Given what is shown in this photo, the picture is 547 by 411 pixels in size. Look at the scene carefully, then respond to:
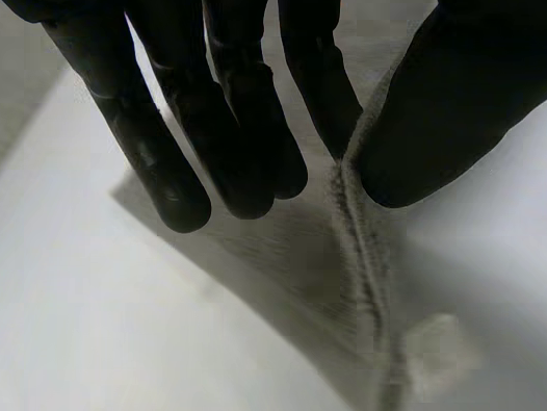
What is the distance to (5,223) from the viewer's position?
562 mm

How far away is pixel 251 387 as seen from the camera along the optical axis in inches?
9.15

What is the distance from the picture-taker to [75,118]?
567 millimetres

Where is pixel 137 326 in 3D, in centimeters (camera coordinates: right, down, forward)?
(-10.4, 9.3, 31.3)

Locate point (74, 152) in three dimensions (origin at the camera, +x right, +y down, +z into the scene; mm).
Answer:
(-247, -66, 519)

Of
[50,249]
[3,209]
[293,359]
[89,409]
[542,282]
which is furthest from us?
[3,209]

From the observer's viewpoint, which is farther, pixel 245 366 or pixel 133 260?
pixel 133 260

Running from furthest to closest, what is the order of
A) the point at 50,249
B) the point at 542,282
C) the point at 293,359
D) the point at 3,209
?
the point at 3,209
the point at 50,249
the point at 293,359
the point at 542,282

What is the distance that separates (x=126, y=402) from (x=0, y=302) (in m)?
0.281

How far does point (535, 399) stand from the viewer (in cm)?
15.9

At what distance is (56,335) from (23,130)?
44.4 cm

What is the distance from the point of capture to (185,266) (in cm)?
30.7

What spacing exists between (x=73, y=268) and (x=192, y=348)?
19.9 centimetres

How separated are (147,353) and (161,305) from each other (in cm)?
3.5

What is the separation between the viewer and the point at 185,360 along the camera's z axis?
270 millimetres

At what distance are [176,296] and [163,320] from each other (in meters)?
0.020

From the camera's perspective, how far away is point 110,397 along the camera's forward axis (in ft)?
0.982

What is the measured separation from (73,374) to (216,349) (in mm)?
159

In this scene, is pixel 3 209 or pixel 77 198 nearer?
pixel 77 198

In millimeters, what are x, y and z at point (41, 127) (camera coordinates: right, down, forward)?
(-353, -118, 639)

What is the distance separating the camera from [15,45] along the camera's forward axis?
25.52 inches

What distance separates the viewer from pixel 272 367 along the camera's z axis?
0.230 m
